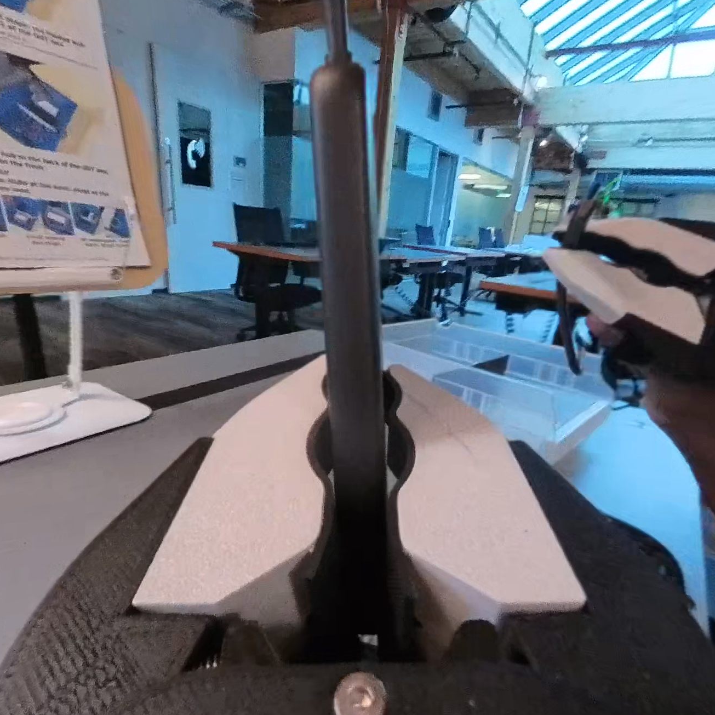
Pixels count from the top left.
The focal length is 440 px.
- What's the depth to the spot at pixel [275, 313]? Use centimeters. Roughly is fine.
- ~349 centimeters
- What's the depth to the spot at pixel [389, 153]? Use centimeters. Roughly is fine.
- ~494 centimeters
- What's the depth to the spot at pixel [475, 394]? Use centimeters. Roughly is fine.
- ~47 centimeters
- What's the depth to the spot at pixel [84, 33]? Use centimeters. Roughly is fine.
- ~49 centimeters
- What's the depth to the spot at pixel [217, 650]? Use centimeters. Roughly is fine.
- ~6 centimeters
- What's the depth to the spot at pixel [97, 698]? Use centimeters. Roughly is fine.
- ~5 centimeters
